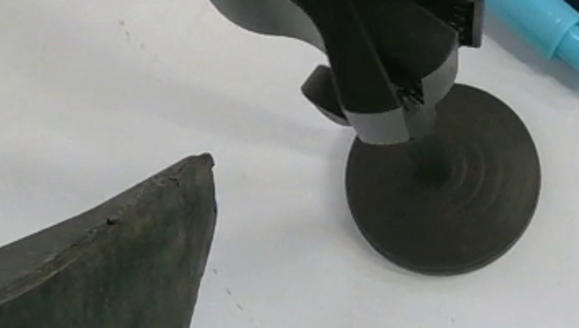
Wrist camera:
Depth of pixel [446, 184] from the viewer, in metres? Approximately 0.384 metres
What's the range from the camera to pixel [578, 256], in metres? Approximately 0.361 metres
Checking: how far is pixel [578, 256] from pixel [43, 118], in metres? Approximately 0.350 metres
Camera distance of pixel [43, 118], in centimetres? Approximately 50.0 centimetres
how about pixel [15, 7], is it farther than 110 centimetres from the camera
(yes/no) No
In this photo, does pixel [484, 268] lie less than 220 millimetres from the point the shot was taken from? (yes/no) No
